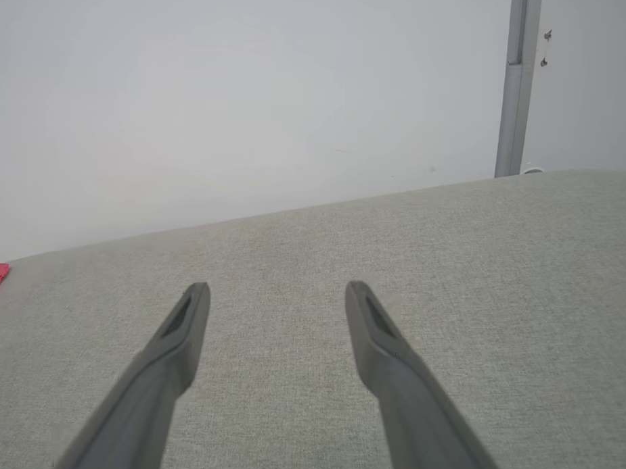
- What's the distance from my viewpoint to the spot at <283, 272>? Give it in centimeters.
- 33.5cm
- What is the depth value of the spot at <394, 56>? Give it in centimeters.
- 51.8cm
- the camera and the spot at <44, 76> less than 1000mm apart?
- yes
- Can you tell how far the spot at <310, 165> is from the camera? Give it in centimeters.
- 60.7cm
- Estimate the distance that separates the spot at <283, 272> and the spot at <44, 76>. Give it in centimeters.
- 55.6cm
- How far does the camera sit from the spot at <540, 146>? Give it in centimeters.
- 64.9cm
